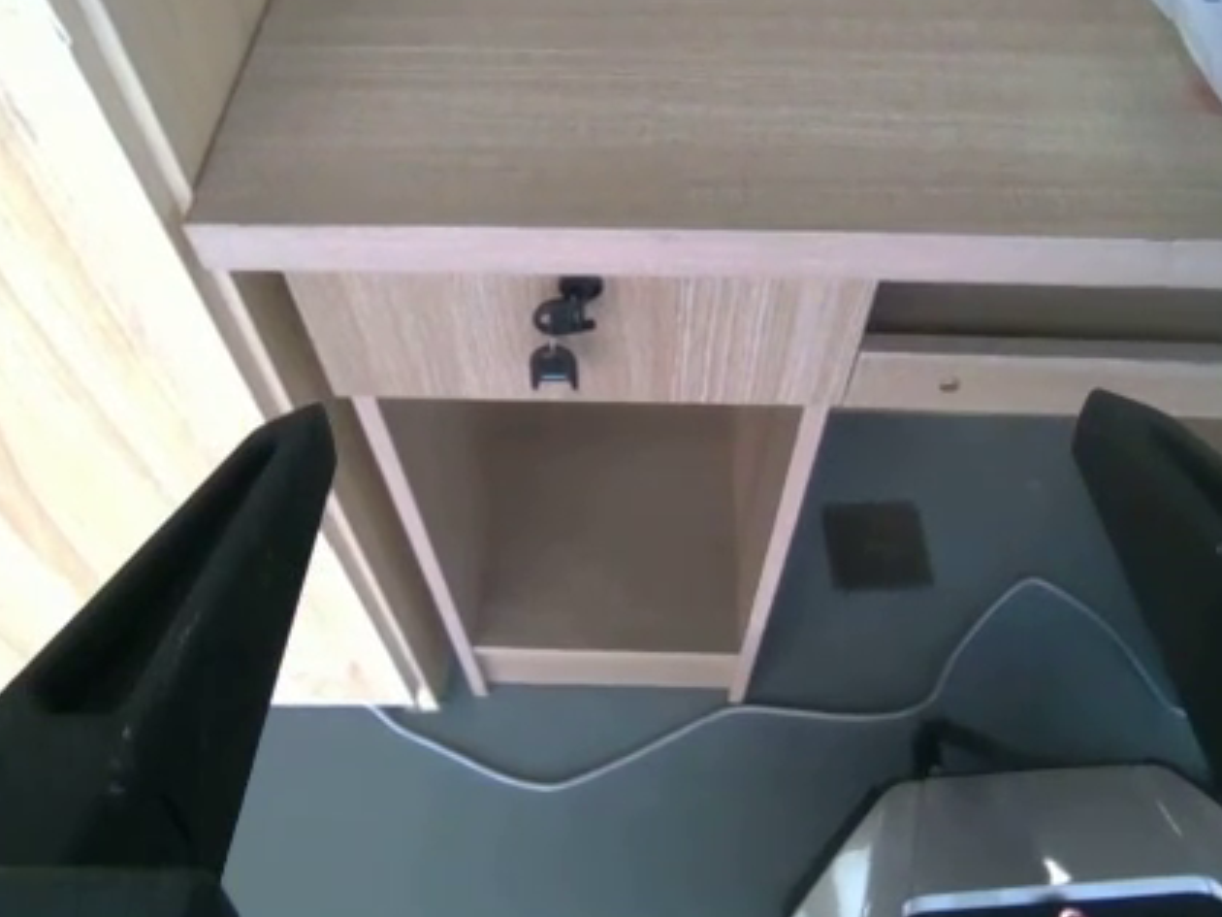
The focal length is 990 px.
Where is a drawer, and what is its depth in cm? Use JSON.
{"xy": [420, 336], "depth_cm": 53.8}
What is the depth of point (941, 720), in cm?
108.7
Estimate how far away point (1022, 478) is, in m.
1.249
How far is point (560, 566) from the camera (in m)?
1.045
